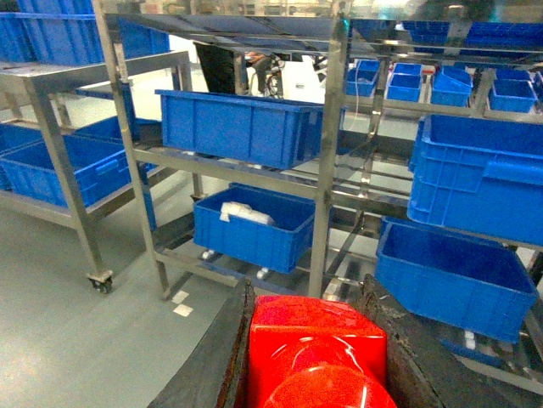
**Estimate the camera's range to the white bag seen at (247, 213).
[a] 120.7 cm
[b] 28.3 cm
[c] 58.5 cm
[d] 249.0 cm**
a

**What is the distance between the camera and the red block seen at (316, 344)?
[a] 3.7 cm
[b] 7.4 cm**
b

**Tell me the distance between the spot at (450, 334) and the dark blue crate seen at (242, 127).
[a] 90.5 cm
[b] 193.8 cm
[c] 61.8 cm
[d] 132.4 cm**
a

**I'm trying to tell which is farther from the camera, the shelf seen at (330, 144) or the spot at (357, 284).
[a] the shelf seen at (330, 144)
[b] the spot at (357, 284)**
b

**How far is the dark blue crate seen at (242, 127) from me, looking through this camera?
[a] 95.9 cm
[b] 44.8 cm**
a

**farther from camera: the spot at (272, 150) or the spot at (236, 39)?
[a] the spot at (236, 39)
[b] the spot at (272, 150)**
a

